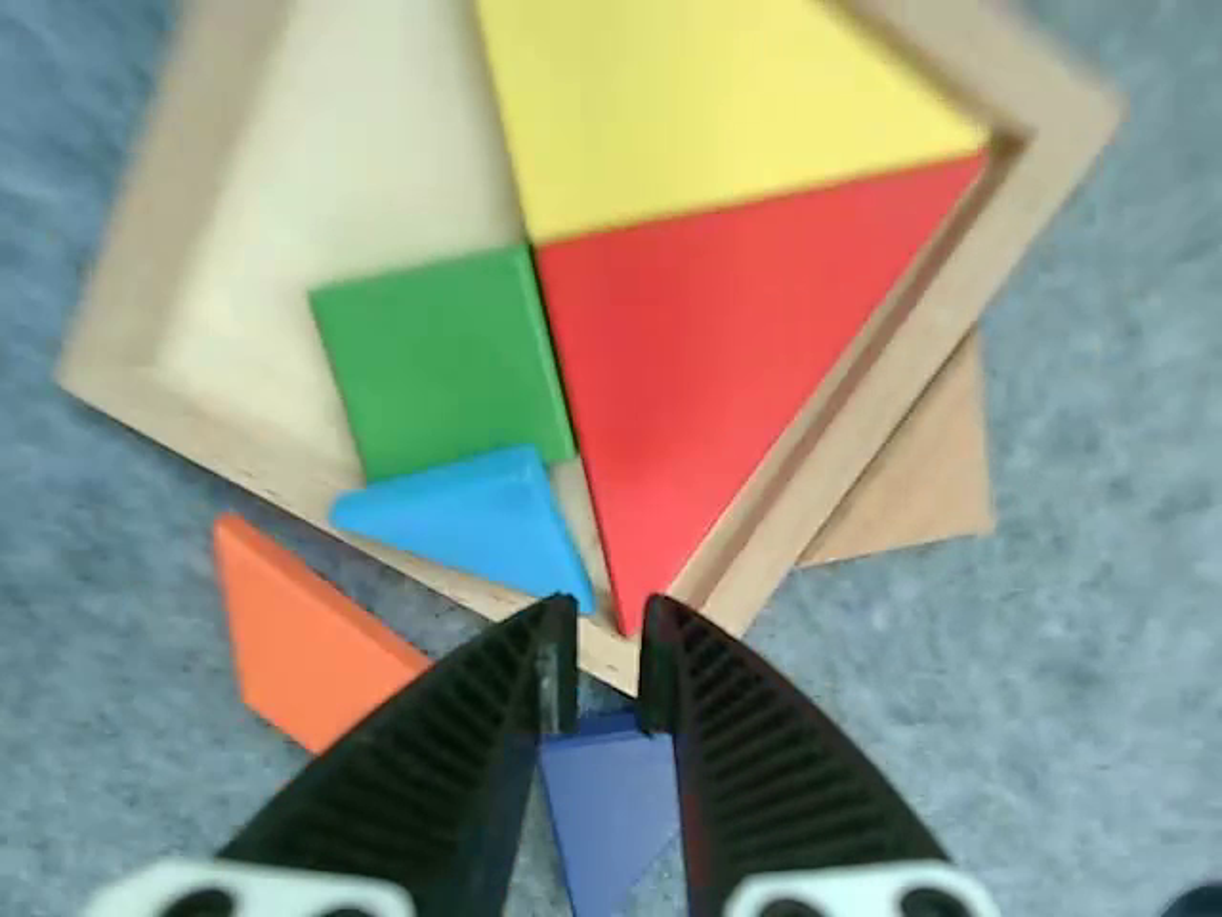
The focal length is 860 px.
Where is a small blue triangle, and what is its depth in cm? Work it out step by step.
Pixel: (476, 520)
Opposite edges: (459, 567), (499, 450)
Size in the image = sqrt((499 - 459)**2 + (567 - 450)**2) = 124 px
Actual size ~ 2.1 cm
Depth = focal length * actual size / size in the image = 860 * 2.1 / 124 = 14.6 cm
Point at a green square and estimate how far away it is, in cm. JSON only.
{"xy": [440, 365], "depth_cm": 13.6}
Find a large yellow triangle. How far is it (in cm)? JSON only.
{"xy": [705, 96], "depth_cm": 12.3}
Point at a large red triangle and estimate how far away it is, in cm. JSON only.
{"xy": [726, 365], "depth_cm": 13.6}
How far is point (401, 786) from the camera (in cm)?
8.6
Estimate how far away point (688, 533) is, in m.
0.146
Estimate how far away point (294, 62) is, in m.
0.127
